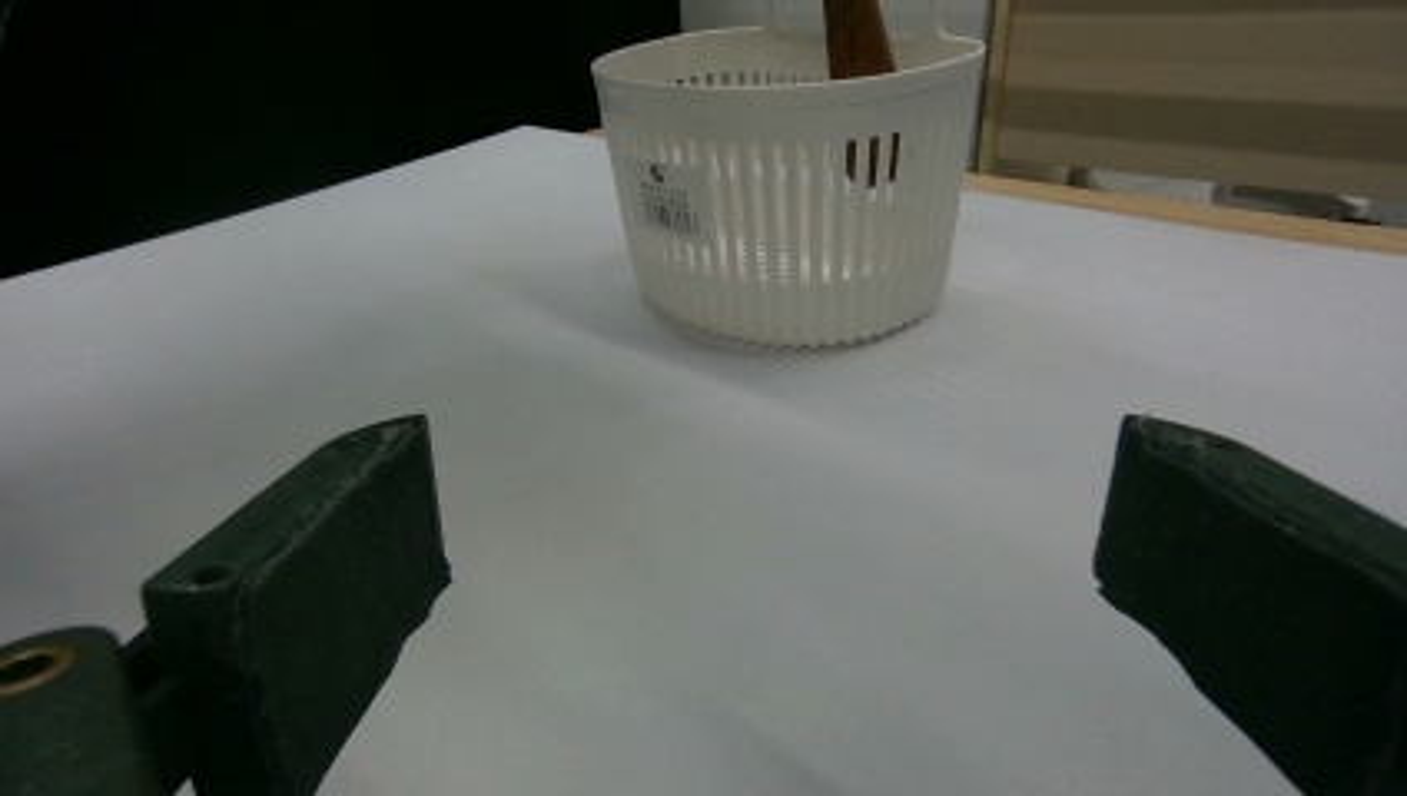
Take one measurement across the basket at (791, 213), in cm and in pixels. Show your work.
True size ≈ 13.5 cm
Edge pixels: (615, 174), (963, 174)
Size in pixels = 963 - 615 = 348 px
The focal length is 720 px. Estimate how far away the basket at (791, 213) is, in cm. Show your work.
Depth = focal length * true size / size in pixels = 720 * 13.5 / 348 = 27.9 cm
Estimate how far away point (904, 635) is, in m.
0.174
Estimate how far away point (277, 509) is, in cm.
6.6
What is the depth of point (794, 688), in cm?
16.4
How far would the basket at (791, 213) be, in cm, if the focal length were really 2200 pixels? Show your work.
Depth = focal length * true size / size in pixels = 2200 * 13.5 / 348 = 85.3 cm
